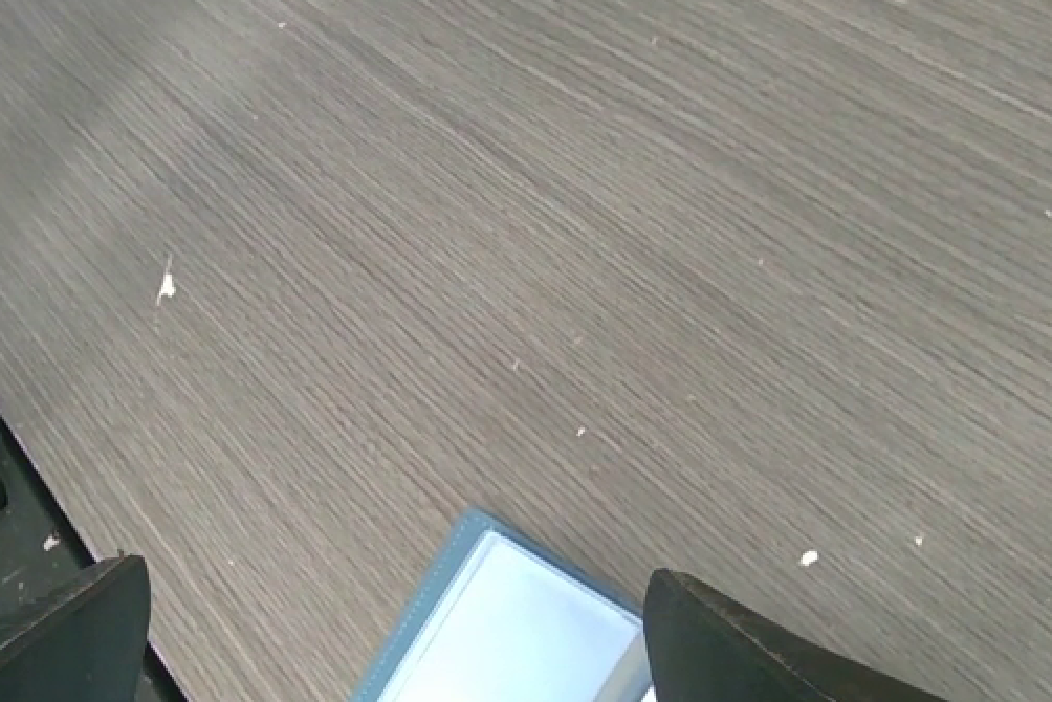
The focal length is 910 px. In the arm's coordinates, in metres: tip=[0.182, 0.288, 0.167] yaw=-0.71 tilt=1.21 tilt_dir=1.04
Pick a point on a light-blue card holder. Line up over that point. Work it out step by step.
Light-blue card holder: at (487, 700)
Spot straight below the gripper: (590, 662)
Offset right in the image: about -0.033 m
Offset up in the image: about -0.011 m
Image right, in the arm's axes = (cos(yaw), sin(yaw)) = (cos(-0.71), sin(-0.71)) = (0.758, -0.652)
Image up, in the arm's axes = (-sin(yaw), cos(yaw)) = (0.652, 0.758)
Move = offset right * image right + offset up * image up = -0.033 * (0.758, -0.652) + (-0.011) * (0.652, 0.758) = (-0.032, 0.013) m
Target = tip + move = (0.182, 0.288) + (-0.032, 0.013) = (0.150, 0.301) m
Distance to move = sqrt((-0.032)^2 + 0.013^2) = 0.035 m
Lined up already (within 0.02 m)? 0.035 >= 0.02, so no
